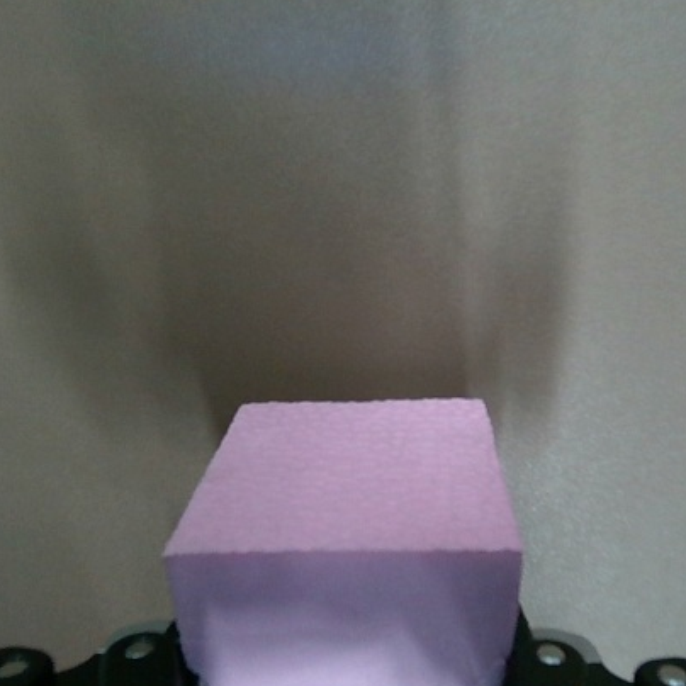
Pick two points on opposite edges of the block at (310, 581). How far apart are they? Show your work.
Actual size ≈ 5.6 cm
Endpoints: (170, 581), (518, 581)
Size in the image = 518 − 170 = 348 px
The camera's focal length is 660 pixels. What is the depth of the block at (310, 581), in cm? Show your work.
Distance from the camera = focal length × actual size / size in the image = 660 × 5.6 / 348 = 10.6 cm
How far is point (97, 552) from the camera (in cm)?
19.6
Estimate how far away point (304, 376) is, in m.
0.176
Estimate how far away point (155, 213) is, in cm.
16.6
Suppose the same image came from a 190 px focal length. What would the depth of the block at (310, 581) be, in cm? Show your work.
Distance from the camera = focal length × actual size / size in the image = 190 × 5.6 / 348 = 3.1 cm
